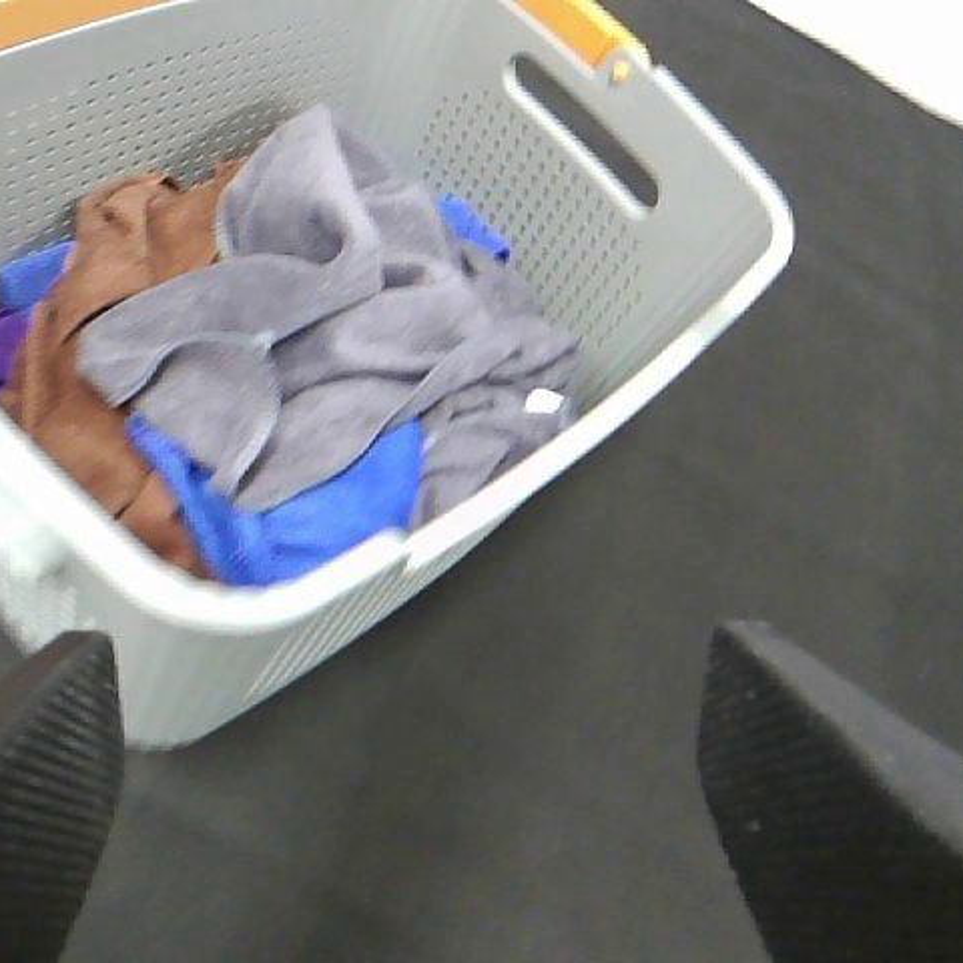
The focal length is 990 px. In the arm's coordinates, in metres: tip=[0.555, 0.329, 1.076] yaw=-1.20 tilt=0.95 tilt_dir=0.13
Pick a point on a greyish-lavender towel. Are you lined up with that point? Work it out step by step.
Greyish-lavender towel: at (324, 319)
Where the gripper would land, going straight down: (117, 938)
Error right in the picture: about 0.047 m
Error up in the picture: about 0.255 m
Picture right, in the arm's axes = (cos(yaw), sin(yaw)) = (cos(-1.20), sin(-1.20)) = (0.362, -0.932)
Picture up, in the arm's axes = (-sin(yaw), cos(yaw)) = (0.932, 0.362)
Move = error right * picture right + error up * picture up = 0.047 * (0.362, -0.932) + 0.255 * (0.932, 0.362) = (0.255, 0.049) m
New position = tip + move = (0.555, 0.329) + (0.255, 0.049) = (0.810, 0.378) m
Length of the move = sqrt(0.255^2 + 0.049^2) = 0.260 m
Lined up (within 0.02 m)? 0.260 >= 0.02, so no
